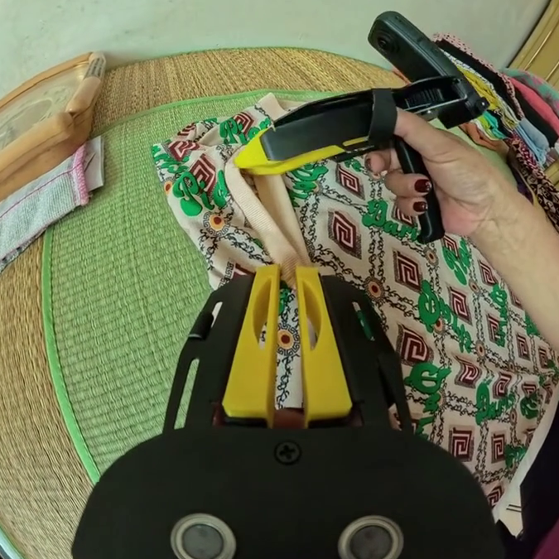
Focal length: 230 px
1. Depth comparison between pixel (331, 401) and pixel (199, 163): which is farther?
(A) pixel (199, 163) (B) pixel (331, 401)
A
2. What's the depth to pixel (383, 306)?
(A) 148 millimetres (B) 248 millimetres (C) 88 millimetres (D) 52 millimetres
B
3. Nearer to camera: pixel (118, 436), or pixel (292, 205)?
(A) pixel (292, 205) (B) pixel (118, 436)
B
